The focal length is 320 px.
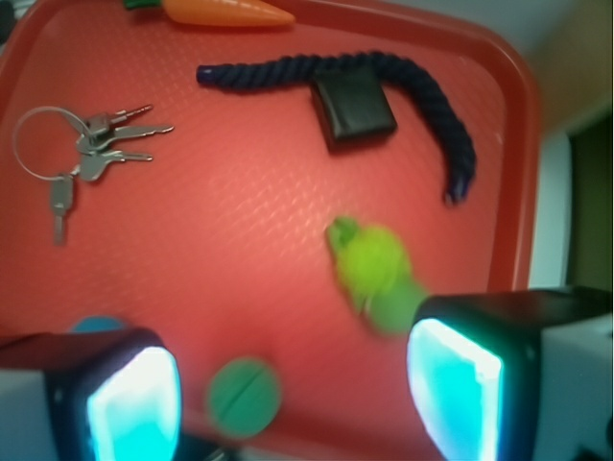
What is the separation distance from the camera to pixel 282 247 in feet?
0.681

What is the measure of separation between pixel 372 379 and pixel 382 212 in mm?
107

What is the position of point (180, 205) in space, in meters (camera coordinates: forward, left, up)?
(0.212, 0.075, 0.020)

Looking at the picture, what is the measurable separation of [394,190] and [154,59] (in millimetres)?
199

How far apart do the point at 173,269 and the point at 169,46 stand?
16.6 cm

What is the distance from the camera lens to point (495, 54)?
218mm

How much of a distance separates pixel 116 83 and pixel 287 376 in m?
0.239

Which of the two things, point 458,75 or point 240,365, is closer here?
point 240,365

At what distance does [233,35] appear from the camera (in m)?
0.229

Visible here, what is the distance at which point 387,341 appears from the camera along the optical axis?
198mm

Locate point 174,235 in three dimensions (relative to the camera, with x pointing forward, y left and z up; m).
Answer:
(0.209, 0.078, 0.000)

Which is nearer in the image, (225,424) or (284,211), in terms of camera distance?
(225,424)

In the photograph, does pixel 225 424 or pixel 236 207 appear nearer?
pixel 225 424

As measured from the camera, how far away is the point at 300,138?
217mm

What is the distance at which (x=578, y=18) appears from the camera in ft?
0.559

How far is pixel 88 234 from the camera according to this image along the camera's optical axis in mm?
210

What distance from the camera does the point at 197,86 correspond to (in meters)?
0.223

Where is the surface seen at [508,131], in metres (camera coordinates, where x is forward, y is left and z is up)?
(0.217, -0.156, 0.075)

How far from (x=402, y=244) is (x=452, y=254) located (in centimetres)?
3.4

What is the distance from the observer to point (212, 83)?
0.714 ft

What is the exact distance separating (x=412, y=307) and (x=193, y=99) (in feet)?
0.653
